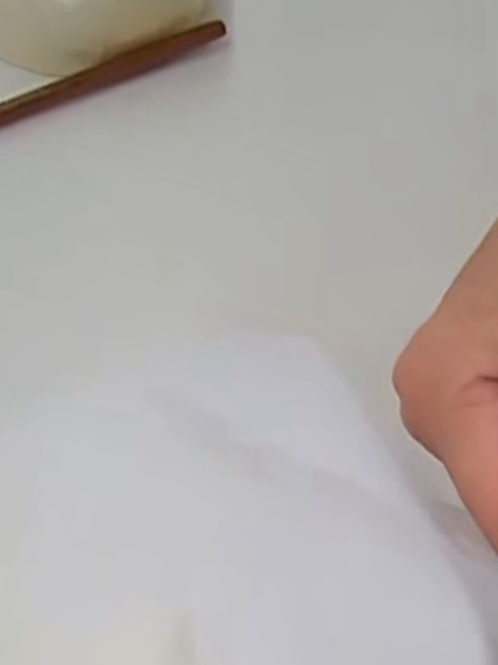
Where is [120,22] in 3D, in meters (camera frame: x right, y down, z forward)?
(-0.048, -0.117, 0.336)

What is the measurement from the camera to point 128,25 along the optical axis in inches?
13.34

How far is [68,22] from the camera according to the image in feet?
1.087

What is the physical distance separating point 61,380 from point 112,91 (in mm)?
140

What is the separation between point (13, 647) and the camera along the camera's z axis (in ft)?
1.285

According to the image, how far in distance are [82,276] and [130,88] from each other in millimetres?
92

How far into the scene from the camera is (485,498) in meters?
0.162

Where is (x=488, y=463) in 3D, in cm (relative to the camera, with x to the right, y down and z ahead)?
(4.6, 2.5, 16.1)

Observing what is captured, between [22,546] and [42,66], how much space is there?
0.706ft

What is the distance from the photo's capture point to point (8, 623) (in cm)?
39.4

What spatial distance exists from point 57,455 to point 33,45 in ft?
0.611

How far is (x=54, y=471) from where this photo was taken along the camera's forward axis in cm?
41.7

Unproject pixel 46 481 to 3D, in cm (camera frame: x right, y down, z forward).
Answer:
(-9.7, 7.2, 41.6)

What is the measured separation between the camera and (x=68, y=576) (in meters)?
0.411

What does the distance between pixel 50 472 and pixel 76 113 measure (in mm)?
170

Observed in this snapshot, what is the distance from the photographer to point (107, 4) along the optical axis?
0.328 meters

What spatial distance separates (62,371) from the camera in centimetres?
41.6

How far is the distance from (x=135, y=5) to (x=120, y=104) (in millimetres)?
40
